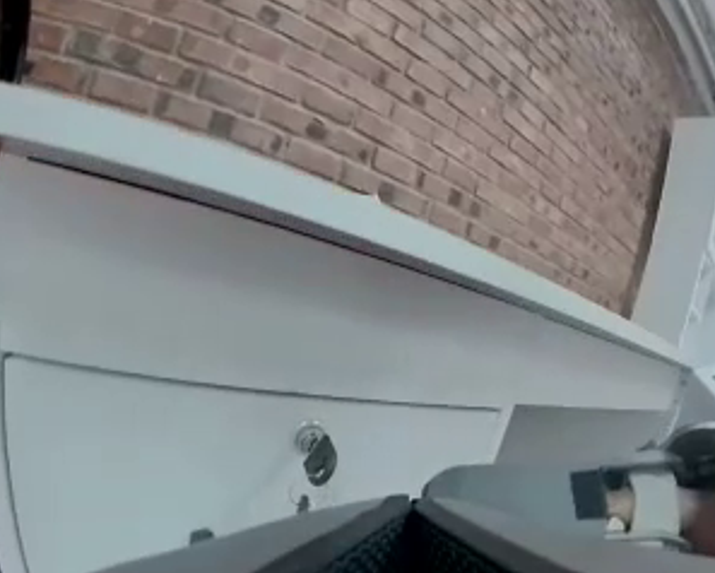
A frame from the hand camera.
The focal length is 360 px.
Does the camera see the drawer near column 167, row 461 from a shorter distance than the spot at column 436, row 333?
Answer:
yes
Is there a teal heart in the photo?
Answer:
No, there isn't.
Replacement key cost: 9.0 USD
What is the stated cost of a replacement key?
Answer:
9.0 USD
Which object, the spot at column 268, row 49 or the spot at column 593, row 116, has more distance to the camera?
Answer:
spot at column 593, row 116
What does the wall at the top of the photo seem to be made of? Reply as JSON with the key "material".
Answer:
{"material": "brick"}
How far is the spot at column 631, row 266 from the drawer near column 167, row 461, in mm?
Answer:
1879
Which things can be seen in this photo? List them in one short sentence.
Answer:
The photo shows a brick wall, white furniture with a lock, a key in the lock, and parts of a gripper.
